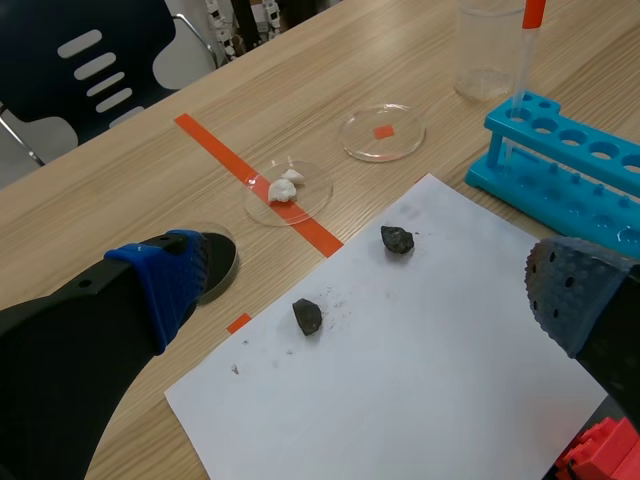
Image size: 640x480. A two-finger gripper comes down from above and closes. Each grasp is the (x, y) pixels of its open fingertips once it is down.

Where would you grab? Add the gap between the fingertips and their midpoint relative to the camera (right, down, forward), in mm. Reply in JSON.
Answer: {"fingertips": [[286, 328], [333, 307]], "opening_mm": 40, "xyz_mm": [-11, 54, 302]}

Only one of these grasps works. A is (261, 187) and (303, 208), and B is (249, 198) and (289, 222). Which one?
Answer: A

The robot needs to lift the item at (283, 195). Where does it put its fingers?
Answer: [[253, 203], [311, 186]]

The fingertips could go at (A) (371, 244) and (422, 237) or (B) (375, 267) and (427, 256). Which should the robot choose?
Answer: A

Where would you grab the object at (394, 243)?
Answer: [[354, 235], [439, 255]]

